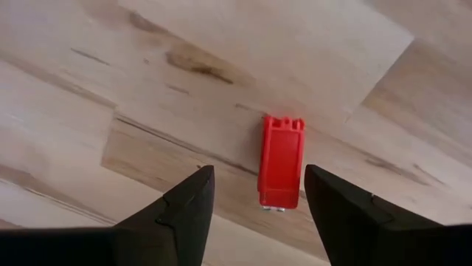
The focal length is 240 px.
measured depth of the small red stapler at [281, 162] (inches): 4.4
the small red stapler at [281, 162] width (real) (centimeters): 1.9
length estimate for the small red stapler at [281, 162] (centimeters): 4.5
